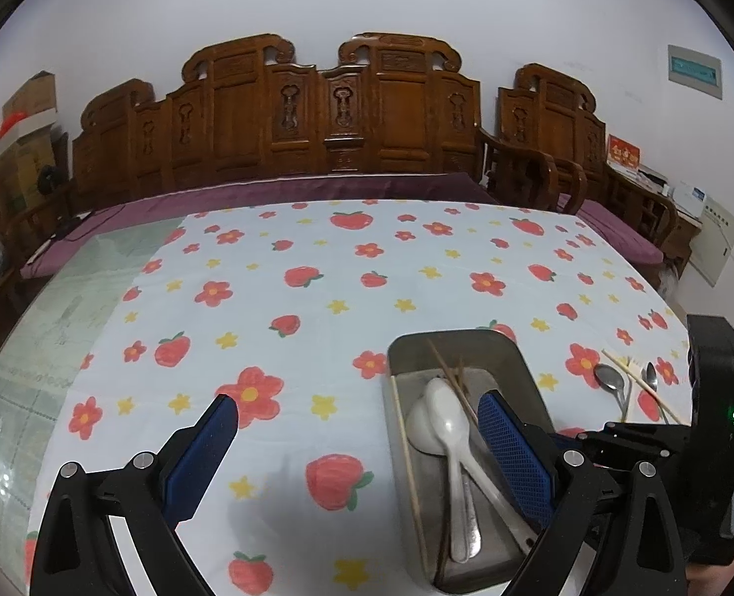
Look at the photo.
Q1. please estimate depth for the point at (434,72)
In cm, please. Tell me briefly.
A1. 101 cm or so.

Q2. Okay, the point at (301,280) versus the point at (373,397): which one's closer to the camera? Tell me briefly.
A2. Closer: the point at (373,397)

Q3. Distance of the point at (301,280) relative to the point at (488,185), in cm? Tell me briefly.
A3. Estimated: 97 cm.

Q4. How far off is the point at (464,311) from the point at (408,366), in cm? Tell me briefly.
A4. Straight line: 13 cm.

